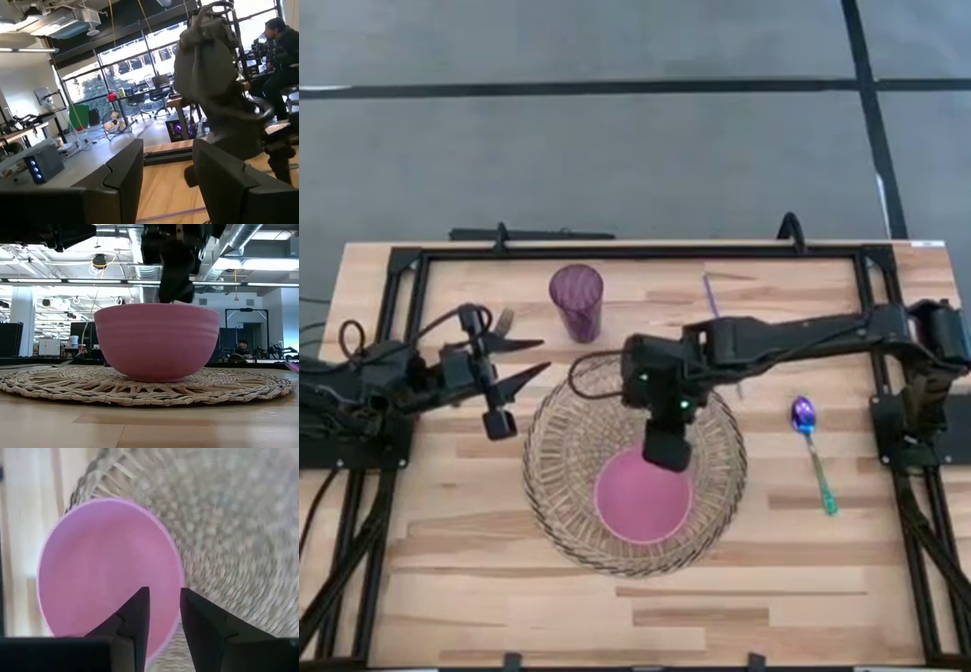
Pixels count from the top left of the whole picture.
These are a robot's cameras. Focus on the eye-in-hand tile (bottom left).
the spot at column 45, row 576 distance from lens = 8.1 in
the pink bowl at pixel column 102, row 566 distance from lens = 9.2 in
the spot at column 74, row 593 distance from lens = 8.6 in
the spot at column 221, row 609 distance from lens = 3.1 in
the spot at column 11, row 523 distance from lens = 12.2 in
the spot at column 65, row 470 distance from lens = 10.9 in
